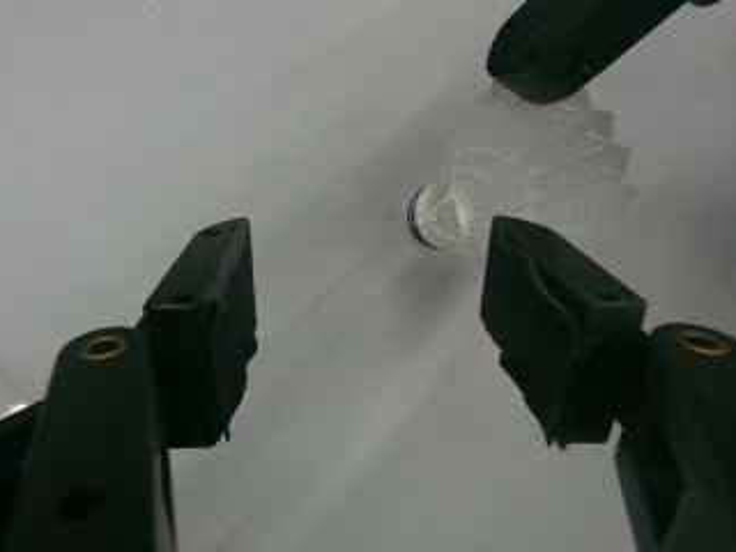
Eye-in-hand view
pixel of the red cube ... not in frame
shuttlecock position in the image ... [541, 173]
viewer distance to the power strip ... power strip not visible
